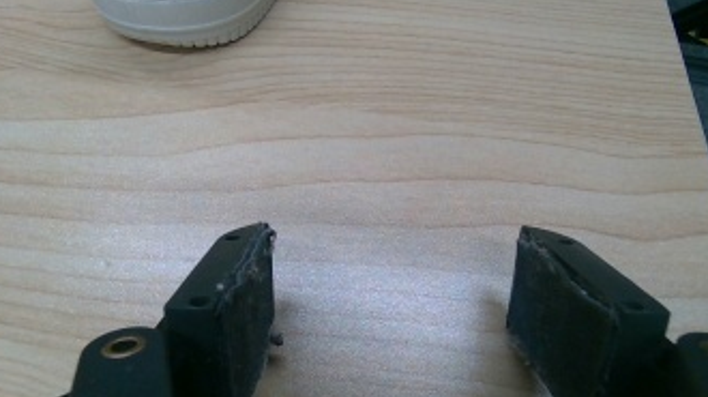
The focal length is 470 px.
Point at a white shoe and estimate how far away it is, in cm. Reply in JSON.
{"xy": [177, 16], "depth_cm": 13.8}
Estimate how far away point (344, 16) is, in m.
0.161
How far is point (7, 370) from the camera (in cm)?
10.1
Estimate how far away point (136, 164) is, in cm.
12.9
